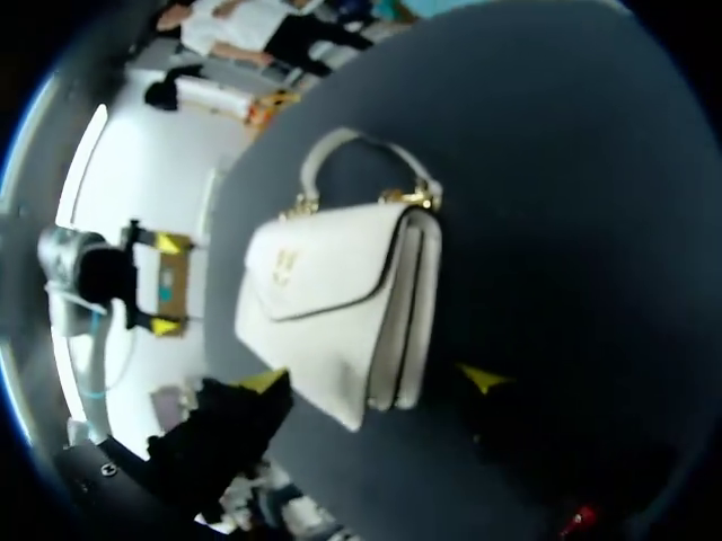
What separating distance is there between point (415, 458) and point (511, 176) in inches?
8.16

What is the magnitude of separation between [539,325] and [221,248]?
66.9 centimetres

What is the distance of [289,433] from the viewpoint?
10.30 inches

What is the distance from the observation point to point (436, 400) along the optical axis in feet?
0.465

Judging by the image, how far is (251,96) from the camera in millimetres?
2067

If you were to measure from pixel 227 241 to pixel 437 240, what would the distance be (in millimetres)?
546

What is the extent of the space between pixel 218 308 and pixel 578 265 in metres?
0.671

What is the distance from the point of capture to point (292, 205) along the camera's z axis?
0.287m

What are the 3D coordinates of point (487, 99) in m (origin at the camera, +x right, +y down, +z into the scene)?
(0.086, -0.134, 0.125)

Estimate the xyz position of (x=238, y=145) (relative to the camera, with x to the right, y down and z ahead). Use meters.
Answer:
(-1.605, -1.622, 2.246)

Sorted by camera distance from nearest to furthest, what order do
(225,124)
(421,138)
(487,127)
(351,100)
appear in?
(487,127), (421,138), (351,100), (225,124)

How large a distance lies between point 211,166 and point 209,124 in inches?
22.38

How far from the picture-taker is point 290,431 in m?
0.260

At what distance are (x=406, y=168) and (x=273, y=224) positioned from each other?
0.440 feet

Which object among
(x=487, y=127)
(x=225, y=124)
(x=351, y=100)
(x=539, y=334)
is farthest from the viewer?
(x=225, y=124)

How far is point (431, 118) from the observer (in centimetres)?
15.9

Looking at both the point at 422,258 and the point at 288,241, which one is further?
the point at 288,241

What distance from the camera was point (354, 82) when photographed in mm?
233

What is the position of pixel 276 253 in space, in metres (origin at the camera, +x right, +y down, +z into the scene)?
(-0.078, -0.022, 0.187)

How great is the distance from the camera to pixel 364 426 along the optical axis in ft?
0.588

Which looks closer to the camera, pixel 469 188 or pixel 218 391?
pixel 218 391

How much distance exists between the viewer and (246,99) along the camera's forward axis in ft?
6.668

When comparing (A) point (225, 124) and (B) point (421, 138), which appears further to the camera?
(A) point (225, 124)
